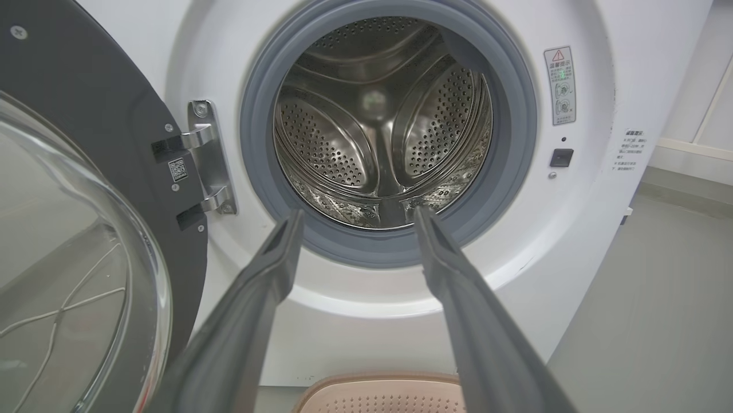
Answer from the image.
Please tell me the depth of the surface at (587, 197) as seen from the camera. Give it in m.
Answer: Approx. 0.34 metres.
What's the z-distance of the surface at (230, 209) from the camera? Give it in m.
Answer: Approx. 0.37 metres.
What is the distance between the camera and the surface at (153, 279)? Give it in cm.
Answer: Approx. 19 centimetres.
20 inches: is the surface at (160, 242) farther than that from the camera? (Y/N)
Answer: N.
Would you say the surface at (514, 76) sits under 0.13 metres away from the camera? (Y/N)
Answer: N.
